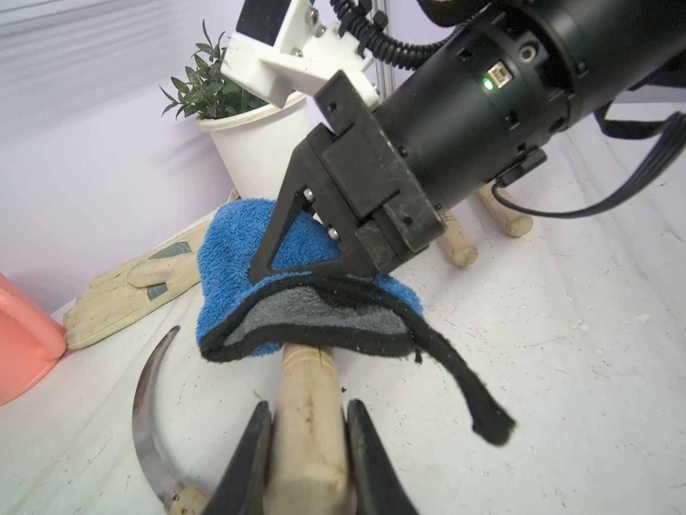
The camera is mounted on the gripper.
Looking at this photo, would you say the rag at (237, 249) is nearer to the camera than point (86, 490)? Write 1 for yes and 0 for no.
1

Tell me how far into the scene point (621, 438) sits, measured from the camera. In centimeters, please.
17.4 cm

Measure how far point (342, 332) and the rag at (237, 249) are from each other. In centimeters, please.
8.1 cm

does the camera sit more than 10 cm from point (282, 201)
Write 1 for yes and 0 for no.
1

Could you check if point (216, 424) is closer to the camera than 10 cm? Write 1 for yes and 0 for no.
0

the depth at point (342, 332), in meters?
0.121 m

